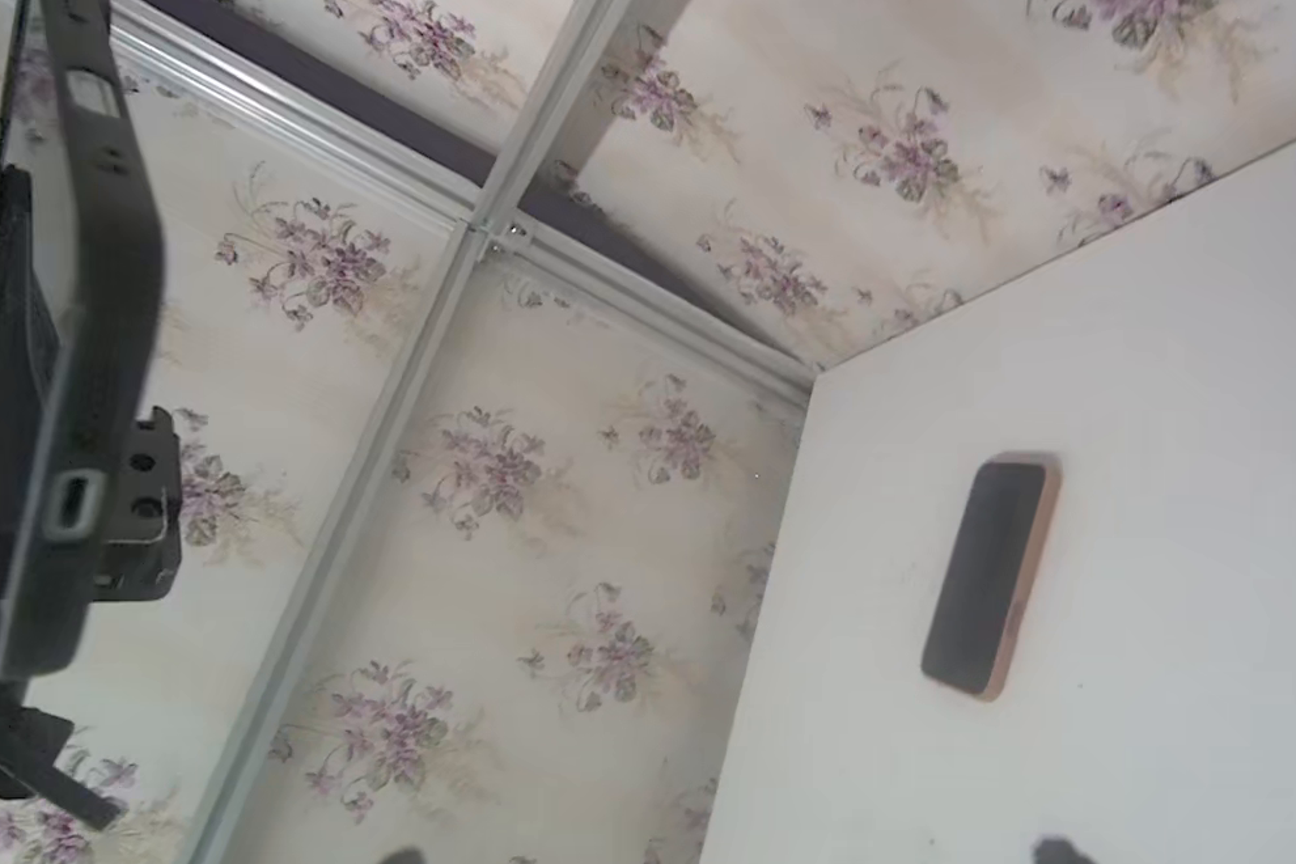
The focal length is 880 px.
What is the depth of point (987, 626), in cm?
57.1
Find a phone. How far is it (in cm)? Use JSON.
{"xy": [1007, 517], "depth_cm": 59.2}
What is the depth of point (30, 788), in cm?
28.5
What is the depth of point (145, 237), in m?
0.111
